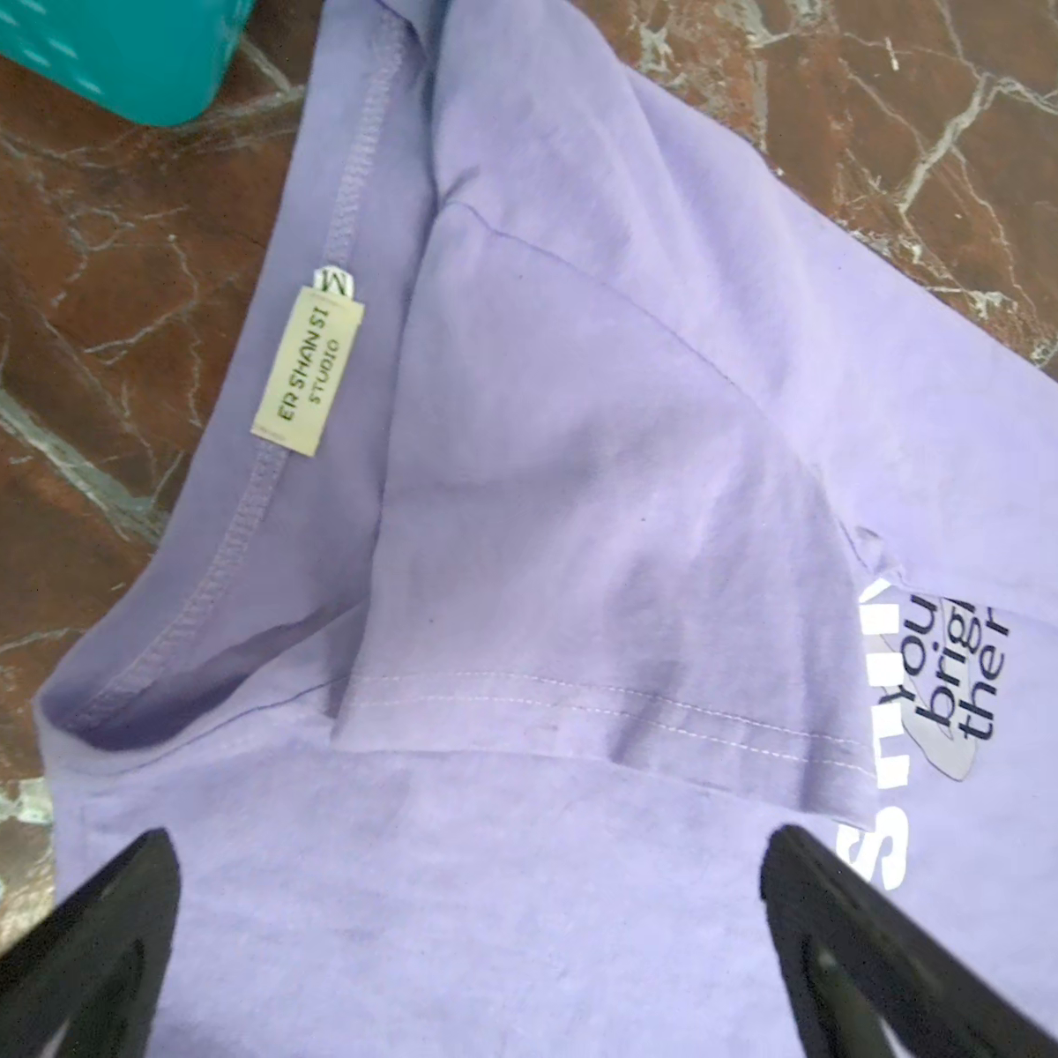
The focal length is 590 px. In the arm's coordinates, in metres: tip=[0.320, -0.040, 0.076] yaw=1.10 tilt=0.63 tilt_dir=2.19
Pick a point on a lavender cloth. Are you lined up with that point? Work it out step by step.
Lavender cloth: pixel (472, 689)
Spot straight below the gripper: (386, 757)
Gap right in the image ≈ 0.024 m
Gap up in the image ≈ 0.015 m
Image right, in the arm's axes = (cos(yaw), sin(yaw)) = (cos(1.10), sin(1.10)) = (0.454, 0.891)
Image up, in the arm's axes = (-sin(yaw), cos(yaw)) = (-0.891, 0.454)
Move = gap right × image right + gap up × image up = 0.024 × (0.454, 0.891) + 0.015 × (-0.891, 0.454) = (-0.002, 0.028) m
Goal = tip + move = (0.320, -0.040) + (-0.002, 0.028) = (0.318, -0.012) m
Distance to move = √((-0.002)² + 0.028²) = 0.028 m
Lined up (within 0.02 m)? 0.028 ≥ 0.02, so no
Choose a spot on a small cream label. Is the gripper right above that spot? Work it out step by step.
Small cream label: pixel (319, 336)
Spot straight below the gripper: (386, 757)
Gap right in the image ≈ -0.019 m
Gap up in the image ≈ 0.103 m
Image right, in the arm's axes = (cos(yaw), sin(yaw)) = (cos(1.10), sin(1.10)) = (0.454, 0.891)
Image up, in the arm's axes = (-sin(yaw), cos(yaw)) = (-0.891, 0.454)
Move = gap right × image right + gap up × image up = -0.019 × (0.454, 0.891) + 0.103 × (-0.891, 0.454) = (-0.100, 0.030) m
Goal = tip + move = (0.320, -0.040) + (-0.100, 0.030) = (0.220, -0.010) m
Distance to move = √((-0.100)² + 0.030²) = 0.104 m
Lined up (within 0.02 m)? 0.104 ≥ 0.02, so no
